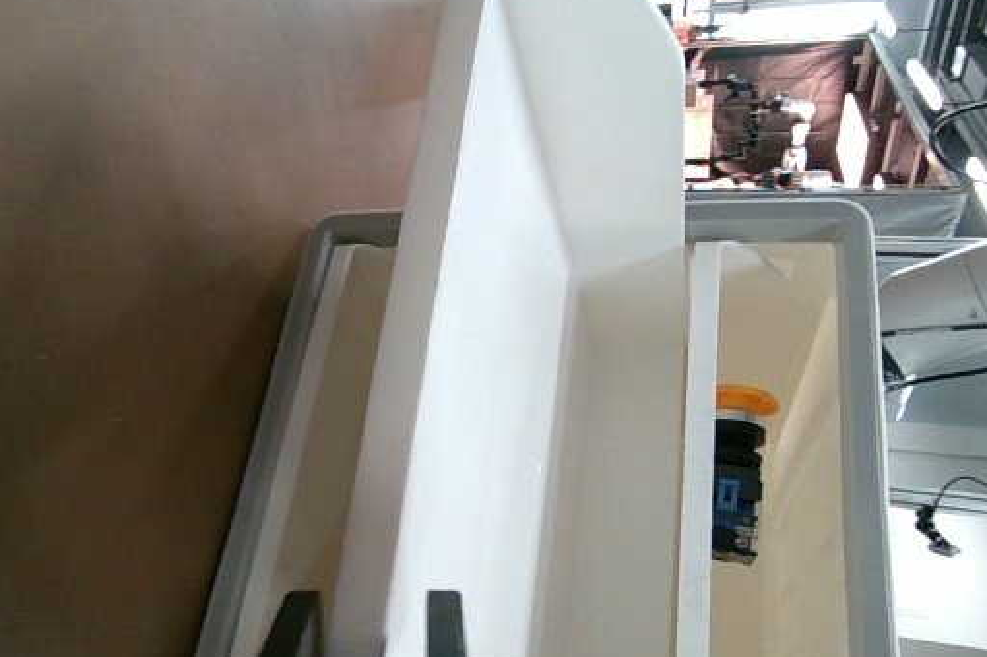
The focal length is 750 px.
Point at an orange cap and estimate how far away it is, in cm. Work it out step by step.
Position in the image: (751, 400)
Endpoints: (715, 393), (778, 405)
Span in the image = √((778 − 715)² + (405 − 393)²) = 64 px
Physical span ≈ 3.0 cm
Distance from the camera = focal length × physical span / span in the image = 750 × 3.0 / 64 = 35.2 cm
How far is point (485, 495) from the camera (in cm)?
26.6
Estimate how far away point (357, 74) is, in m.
0.478
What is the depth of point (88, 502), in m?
0.283
